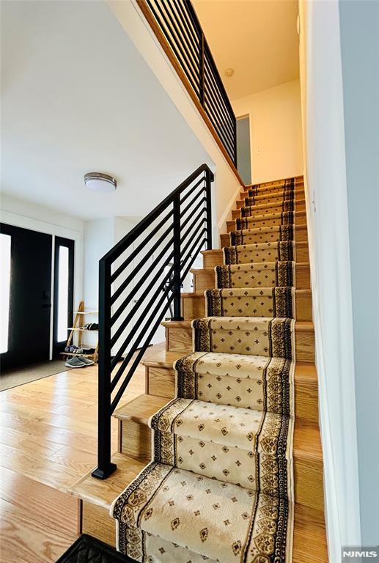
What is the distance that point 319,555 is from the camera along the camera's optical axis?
0.83 m

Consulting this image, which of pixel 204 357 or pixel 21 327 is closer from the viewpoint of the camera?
pixel 204 357

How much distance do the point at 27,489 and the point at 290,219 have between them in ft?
9.79

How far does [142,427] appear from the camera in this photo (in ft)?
4.15

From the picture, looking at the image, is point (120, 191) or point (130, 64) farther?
point (120, 191)

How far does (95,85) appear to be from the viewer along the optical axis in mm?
1680

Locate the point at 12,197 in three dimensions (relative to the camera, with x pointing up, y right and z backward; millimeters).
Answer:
(1125, -2378, -3537)

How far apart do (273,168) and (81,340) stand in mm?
4559

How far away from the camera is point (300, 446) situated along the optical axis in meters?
1.03

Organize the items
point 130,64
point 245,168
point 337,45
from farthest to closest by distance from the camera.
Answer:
1. point 245,168
2. point 130,64
3. point 337,45

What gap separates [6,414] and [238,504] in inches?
86.3

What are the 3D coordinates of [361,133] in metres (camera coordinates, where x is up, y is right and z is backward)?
(0.21, 0.25, -0.38)

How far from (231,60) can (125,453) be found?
5.49 metres

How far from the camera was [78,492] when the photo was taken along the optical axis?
107 centimetres

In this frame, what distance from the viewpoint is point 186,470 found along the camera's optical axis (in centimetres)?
115

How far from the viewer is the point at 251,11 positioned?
143 inches

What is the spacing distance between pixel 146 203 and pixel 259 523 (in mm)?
3696

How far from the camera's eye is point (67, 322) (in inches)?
176

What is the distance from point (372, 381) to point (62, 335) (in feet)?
15.5

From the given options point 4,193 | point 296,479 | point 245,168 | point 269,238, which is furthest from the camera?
point 245,168

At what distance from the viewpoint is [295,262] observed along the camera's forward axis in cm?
220

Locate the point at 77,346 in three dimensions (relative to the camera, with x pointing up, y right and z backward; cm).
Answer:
(-110, -190, -446)

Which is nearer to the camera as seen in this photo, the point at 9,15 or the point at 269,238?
the point at 9,15
